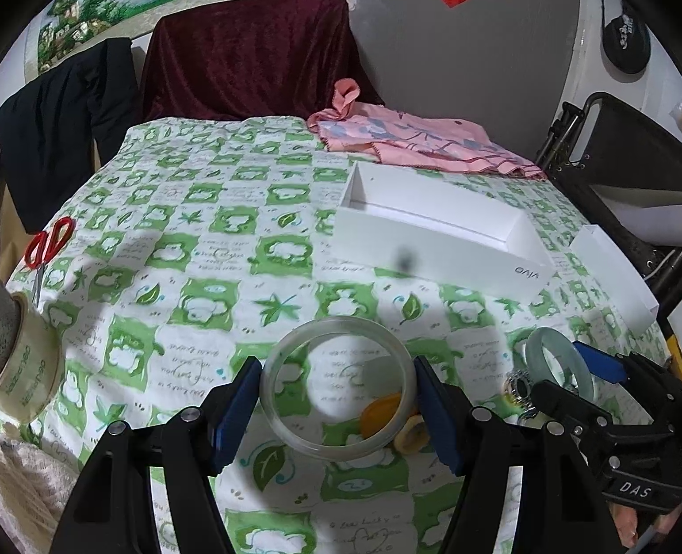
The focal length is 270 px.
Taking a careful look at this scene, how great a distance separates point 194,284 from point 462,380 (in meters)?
0.19

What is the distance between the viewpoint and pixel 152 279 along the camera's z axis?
0.559 feet

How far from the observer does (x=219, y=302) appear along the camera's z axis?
16.6cm

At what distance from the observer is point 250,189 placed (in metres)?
0.27

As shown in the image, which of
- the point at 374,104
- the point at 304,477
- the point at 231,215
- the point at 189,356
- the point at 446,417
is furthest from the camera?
the point at 374,104

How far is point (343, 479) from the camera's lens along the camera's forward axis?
10.4 centimetres

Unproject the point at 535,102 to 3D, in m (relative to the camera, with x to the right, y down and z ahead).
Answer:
(0.652, -0.600, 0.596)

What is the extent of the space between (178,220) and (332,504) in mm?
255

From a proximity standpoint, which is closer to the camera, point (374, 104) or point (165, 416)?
point (165, 416)

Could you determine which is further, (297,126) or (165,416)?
(297,126)

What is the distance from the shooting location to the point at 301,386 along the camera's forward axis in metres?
0.14

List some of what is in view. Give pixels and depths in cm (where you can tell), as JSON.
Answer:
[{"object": "dark red draped chair", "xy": [248, 56]}, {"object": "tape roll", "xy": [22, 370]}, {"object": "clear pale bangle", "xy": [288, 414]}, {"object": "pink cloth", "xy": [407, 136], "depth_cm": 43.2}]

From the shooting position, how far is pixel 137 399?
110mm

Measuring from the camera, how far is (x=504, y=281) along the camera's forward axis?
0.19m

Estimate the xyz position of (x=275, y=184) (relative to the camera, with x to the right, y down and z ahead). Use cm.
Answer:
(-7.1, -10.2, 28.0)

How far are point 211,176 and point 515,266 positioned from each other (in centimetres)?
32.9

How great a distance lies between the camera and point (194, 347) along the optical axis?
0.14 metres

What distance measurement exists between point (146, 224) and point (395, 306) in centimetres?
24.3
